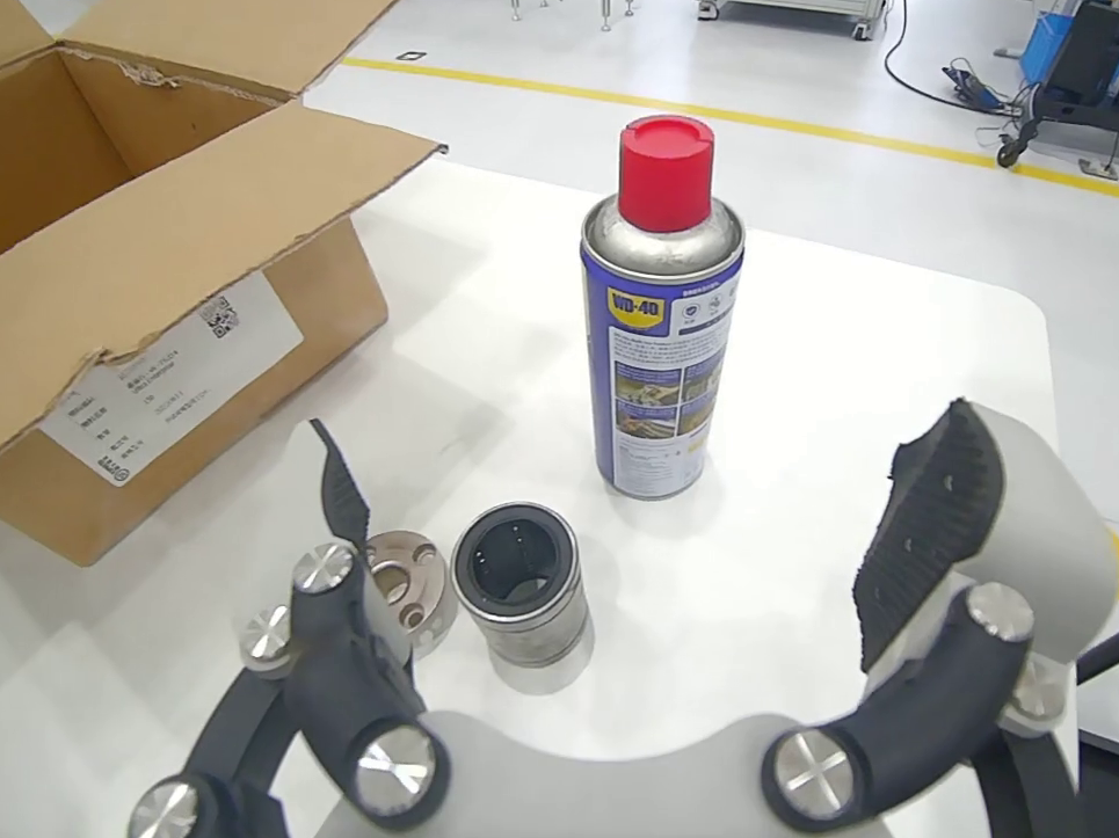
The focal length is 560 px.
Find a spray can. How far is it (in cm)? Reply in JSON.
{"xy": [662, 249], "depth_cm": 19.6}
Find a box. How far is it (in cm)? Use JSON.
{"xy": [136, 259], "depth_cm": 20.1}
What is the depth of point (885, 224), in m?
1.602
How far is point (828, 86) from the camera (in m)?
2.322
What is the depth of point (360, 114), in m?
2.248
